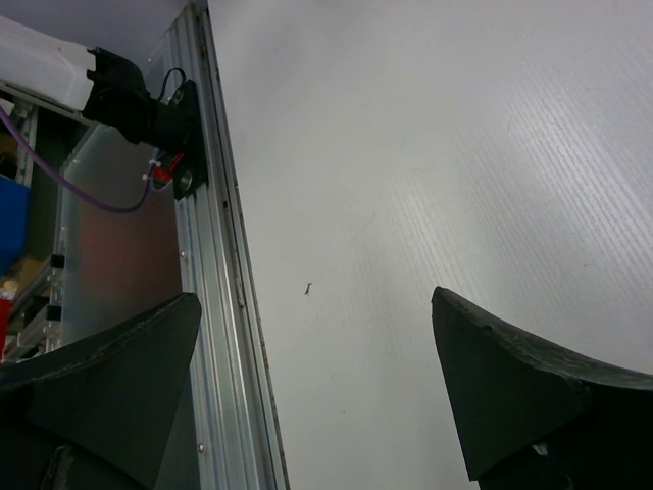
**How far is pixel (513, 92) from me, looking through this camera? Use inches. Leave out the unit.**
11.6

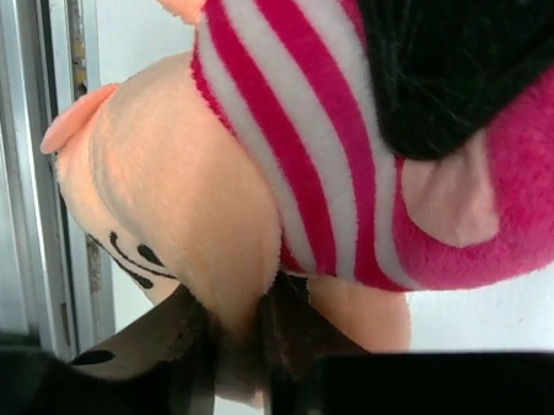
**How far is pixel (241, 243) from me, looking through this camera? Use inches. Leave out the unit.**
4.1

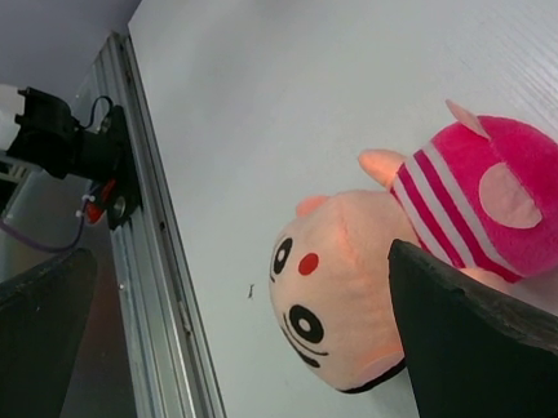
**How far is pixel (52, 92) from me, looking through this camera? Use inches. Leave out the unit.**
35.2

